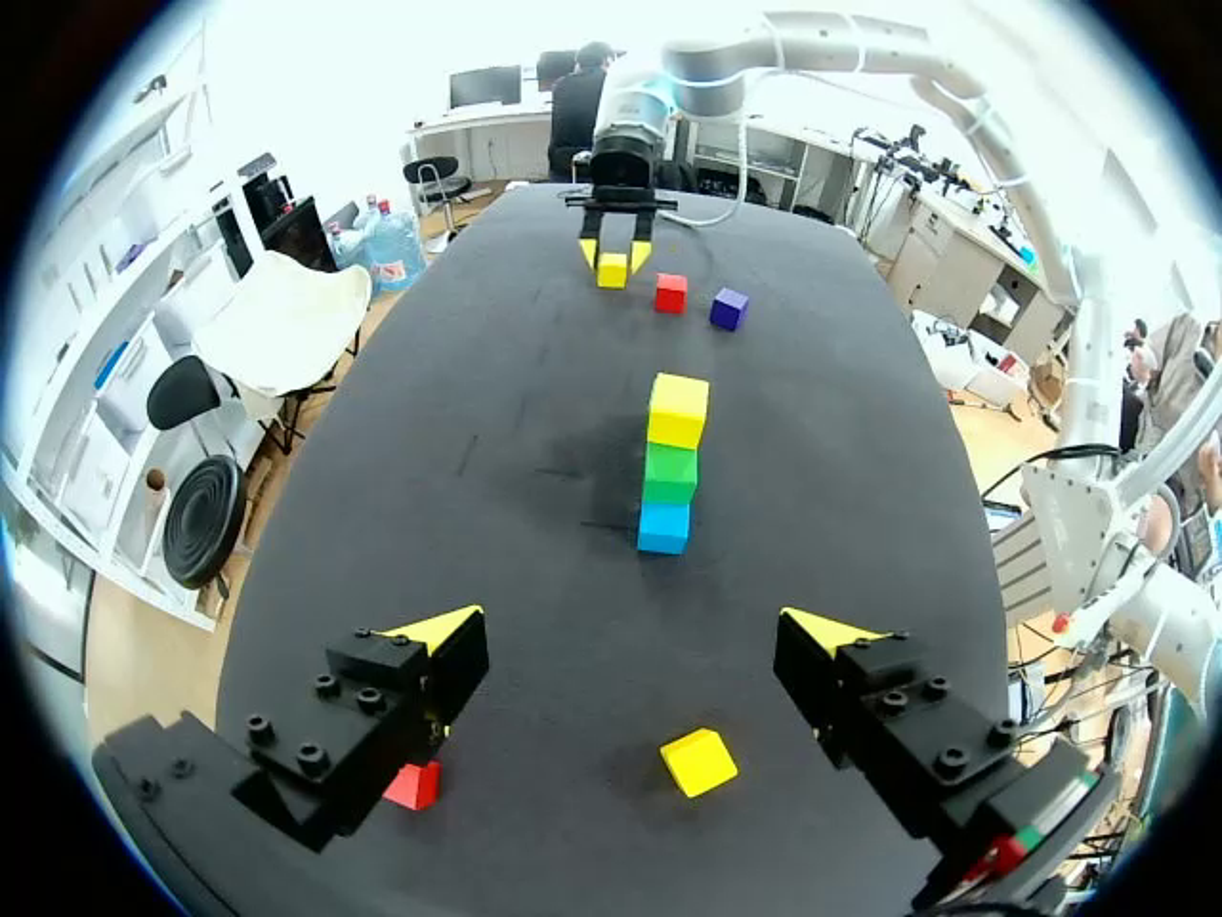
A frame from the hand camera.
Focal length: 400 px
> Trimming the image upward from its lower edge, which of the purple cube @ [728, 310] or the green cube @ [669, 463] is the last to be trimmed off?
a: the purple cube
b: the green cube
a
> If the two were slid sideways, each keeping its distance from the camera, until they overlapped in the picture, which of the green cube @ [669, 463] or the purple cube @ [728, 310] would be partly hidden?
a: the green cube
b: the purple cube
b
> Dragging both straight at the camera, does the green cube @ [669, 463] reach it after the purple cube @ [728, 310]?
a: no
b: yes
a
> If objects were handed over in order from the top of the image to the bottom, which of the solid red cube @ [673, 285] or the green cube @ [669, 463] would be handed over last?
a: the green cube
b: the solid red cube
a
